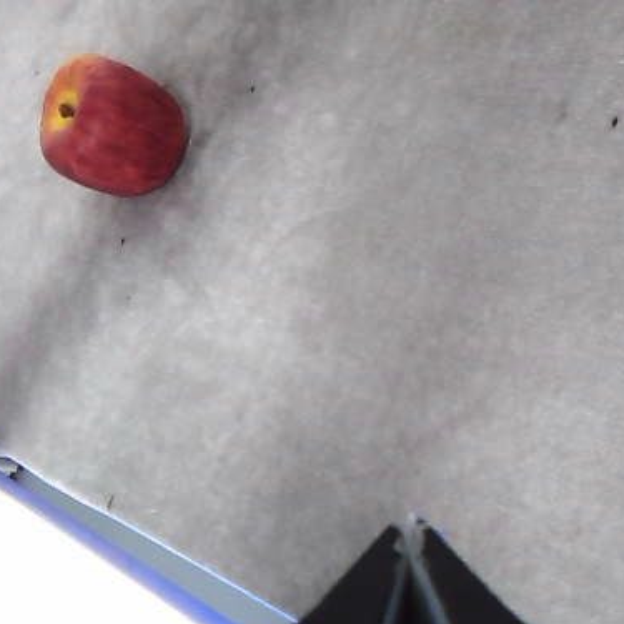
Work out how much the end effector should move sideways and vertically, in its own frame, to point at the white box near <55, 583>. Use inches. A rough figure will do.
8 inches left, 8 inches down.
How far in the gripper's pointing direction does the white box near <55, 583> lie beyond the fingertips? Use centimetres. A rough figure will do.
26 centimetres.
